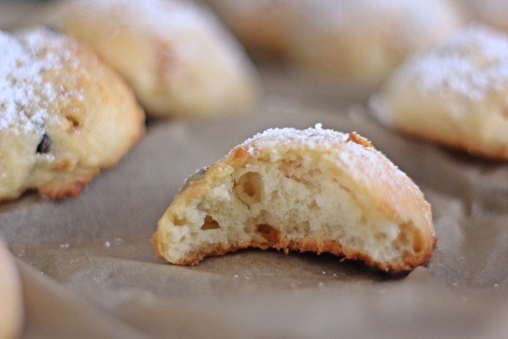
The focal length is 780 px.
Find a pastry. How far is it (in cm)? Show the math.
Location: (300, 204)
Edge pixels: (172, 204), (428, 206)
Size in the image = √((428 − 172)² + (206 − 204)²) = 256 px
True size ≈ 6.0 cm
Depth = focal length × true size / size in the image = 780 × 6.0 / 256 = 18.3 cm
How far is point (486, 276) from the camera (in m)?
0.185
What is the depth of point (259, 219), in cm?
18.9
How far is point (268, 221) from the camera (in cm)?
18.9
